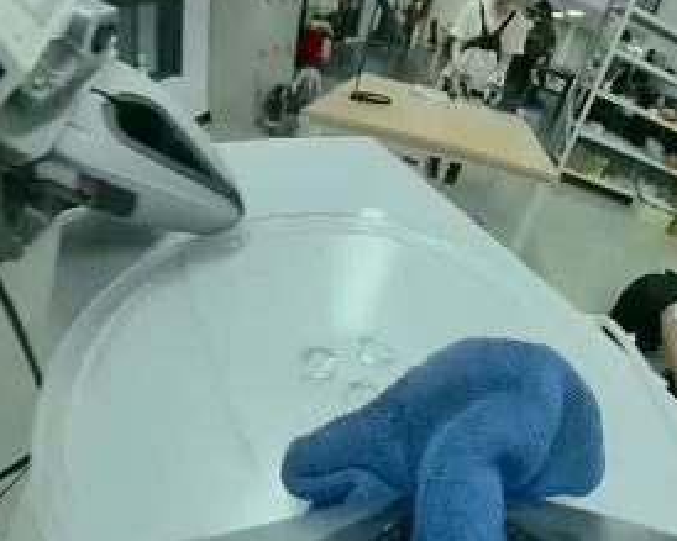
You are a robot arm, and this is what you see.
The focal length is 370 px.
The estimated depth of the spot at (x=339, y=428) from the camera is 0.111 metres.
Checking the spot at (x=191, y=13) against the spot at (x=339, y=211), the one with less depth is the spot at (x=339, y=211).
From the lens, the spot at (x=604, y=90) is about 2.703 metres away.
